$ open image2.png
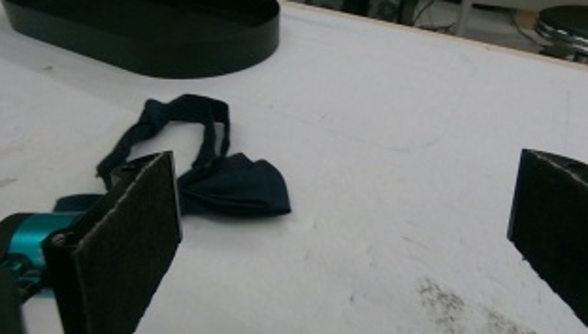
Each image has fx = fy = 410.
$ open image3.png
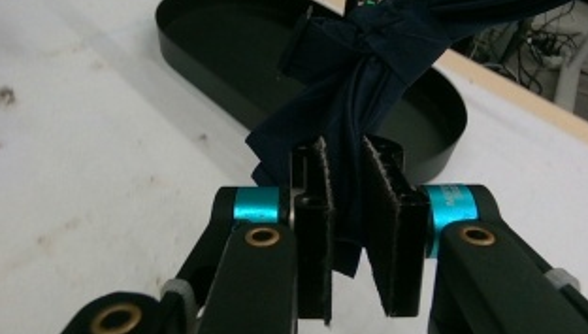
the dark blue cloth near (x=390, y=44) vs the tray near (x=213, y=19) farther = The tray.
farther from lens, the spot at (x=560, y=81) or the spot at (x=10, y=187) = The spot at (x=560, y=81).
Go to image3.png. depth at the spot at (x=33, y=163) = 26.8cm.
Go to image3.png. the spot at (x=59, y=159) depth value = 27.2cm.
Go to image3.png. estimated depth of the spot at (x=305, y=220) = 7.8cm.
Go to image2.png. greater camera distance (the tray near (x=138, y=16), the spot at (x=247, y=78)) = The tray near (x=138, y=16).
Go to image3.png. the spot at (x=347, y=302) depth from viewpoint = 22.5cm.
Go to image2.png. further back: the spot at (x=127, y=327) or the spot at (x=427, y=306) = The spot at (x=427, y=306).
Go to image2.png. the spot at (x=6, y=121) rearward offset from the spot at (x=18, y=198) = 5.6cm.
